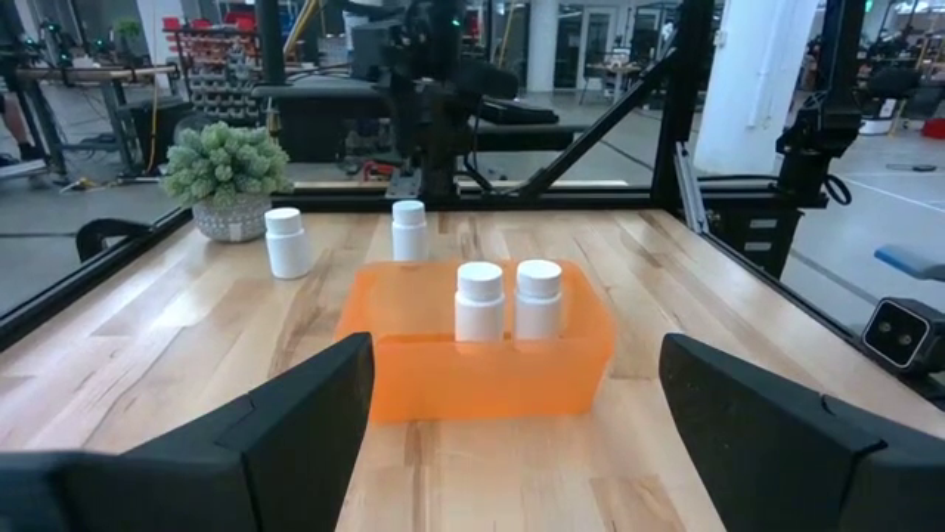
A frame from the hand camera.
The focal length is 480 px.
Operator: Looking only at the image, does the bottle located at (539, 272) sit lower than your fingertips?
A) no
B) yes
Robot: A
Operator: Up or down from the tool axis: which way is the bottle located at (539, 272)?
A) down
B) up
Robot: A
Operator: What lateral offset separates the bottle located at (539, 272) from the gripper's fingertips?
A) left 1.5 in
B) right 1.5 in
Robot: B
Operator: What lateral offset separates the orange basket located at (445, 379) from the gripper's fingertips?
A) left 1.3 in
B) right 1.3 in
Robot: A
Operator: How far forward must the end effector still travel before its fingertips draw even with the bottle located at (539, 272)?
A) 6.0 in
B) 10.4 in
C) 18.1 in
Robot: B
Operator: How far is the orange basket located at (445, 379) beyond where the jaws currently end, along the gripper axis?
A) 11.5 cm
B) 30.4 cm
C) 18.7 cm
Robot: C
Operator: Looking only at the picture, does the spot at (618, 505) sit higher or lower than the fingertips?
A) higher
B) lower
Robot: B
